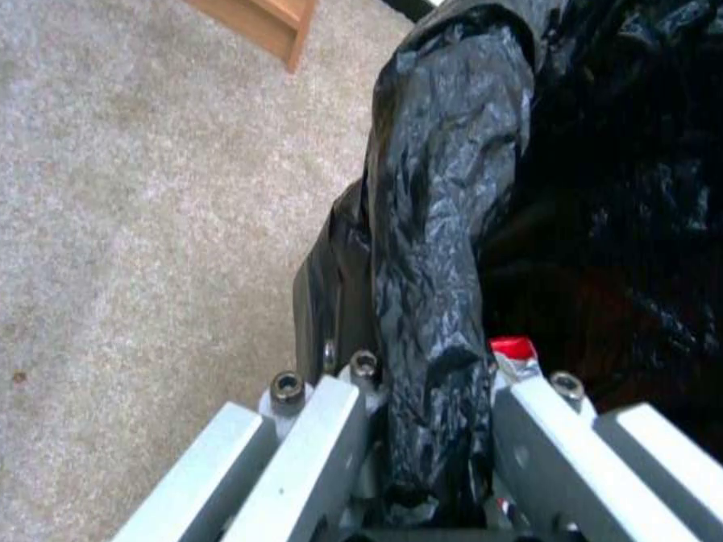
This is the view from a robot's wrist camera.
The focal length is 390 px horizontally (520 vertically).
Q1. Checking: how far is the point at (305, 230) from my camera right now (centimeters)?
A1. Somewhere near 51.1 centimeters.

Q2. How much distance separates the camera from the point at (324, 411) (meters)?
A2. Somewhere near 0.084 meters.

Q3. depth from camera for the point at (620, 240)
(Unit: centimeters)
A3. It's roughly 20.3 centimeters from the lens.

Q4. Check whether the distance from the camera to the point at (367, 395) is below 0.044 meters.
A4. no

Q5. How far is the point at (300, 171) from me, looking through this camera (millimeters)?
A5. 547 millimeters or so.

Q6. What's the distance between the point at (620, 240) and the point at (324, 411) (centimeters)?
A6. My estimate is 18.8 centimeters.

